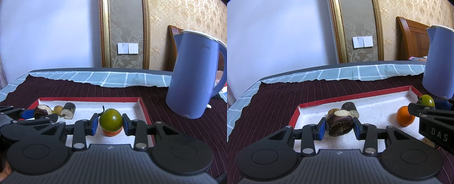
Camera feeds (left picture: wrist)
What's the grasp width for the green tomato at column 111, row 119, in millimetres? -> Something like 29 millimetres.
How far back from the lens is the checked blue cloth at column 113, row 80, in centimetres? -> 45.8 centimetres.
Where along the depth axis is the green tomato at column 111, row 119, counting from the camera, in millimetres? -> I'd estimate 121 millimetres.
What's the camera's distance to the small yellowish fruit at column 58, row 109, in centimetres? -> That's 25.0 centimetres.
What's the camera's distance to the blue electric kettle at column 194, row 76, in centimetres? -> About 19.4 centimetres.
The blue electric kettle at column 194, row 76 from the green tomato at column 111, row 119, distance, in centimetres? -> Somewhere around 22.4 centimetres.
